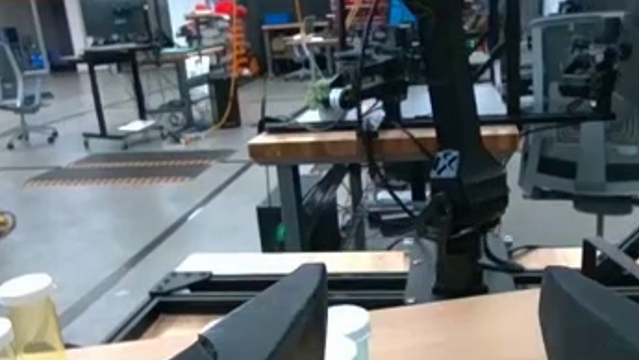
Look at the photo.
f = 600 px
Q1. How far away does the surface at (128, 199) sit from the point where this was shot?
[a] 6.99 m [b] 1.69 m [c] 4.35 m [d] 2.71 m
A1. [c] 4.35 m

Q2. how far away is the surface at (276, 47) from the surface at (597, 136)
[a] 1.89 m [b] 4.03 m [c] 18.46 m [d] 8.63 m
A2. [b] 4.03 m

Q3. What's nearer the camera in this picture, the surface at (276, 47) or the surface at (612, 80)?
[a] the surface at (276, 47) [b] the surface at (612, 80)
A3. [b] the surface at (612, 80)

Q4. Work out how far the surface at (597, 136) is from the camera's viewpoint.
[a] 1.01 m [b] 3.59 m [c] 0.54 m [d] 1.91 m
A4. [d] 1.91 m

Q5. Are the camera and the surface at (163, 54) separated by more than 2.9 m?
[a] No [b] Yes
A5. [b] Yes

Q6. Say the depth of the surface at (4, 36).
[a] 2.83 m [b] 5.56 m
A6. [b] 5.56 m

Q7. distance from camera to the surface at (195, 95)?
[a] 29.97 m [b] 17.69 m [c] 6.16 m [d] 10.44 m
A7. [c] 6.16 m

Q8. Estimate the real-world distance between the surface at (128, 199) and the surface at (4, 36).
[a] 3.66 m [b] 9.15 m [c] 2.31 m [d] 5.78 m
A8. [c] 2.31 m

